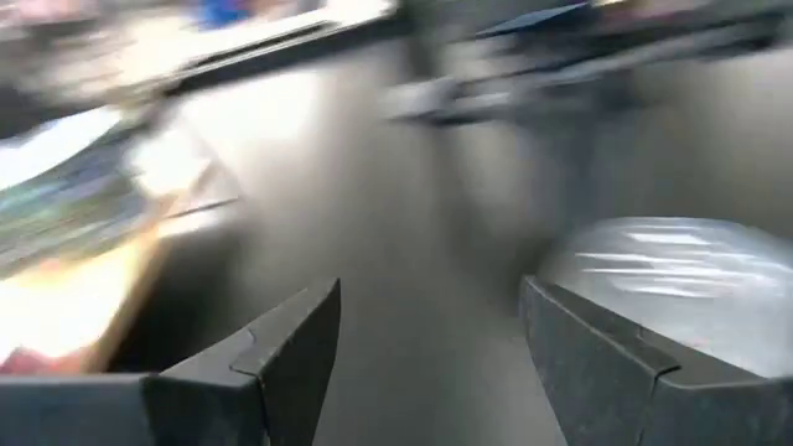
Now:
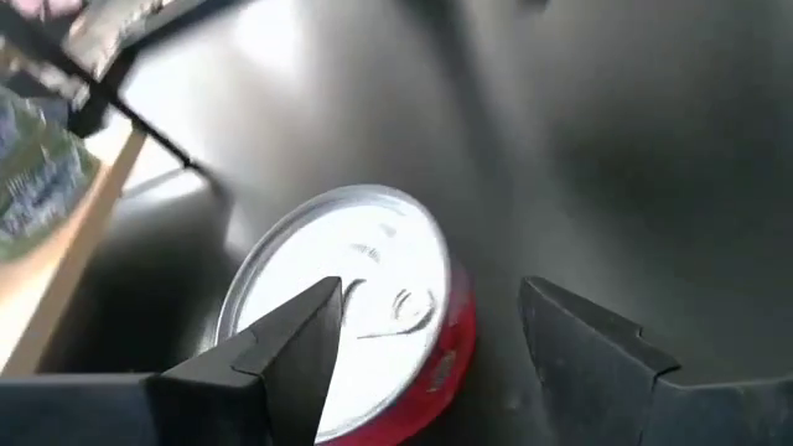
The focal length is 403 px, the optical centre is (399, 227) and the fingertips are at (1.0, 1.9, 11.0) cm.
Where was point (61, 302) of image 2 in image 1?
[128, 314]
